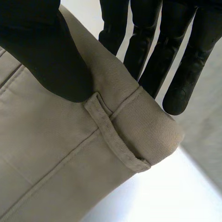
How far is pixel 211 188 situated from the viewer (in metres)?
0.480

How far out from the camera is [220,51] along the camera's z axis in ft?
1.710

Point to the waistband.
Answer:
[139,122]

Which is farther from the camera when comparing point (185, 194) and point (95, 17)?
point (95, 17)

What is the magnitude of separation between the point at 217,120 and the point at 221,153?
94 mm

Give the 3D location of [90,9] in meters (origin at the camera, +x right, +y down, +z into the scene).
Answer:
(-0.082, -0.406, 0.725)

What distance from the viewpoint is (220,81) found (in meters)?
0.517

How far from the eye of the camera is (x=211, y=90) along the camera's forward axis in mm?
531

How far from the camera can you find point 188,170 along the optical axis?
477 millimetres

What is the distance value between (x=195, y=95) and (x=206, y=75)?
0.069m

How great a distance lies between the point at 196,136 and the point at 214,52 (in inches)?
10.25

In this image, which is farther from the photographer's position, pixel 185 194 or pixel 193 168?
pixel 193 168

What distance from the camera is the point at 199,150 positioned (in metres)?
0.542

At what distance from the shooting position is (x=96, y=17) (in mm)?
758

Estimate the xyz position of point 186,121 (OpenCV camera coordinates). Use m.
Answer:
(0.243, 0.033, 0.573)

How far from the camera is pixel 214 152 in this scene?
514 millimetres

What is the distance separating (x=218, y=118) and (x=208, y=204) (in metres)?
0.240
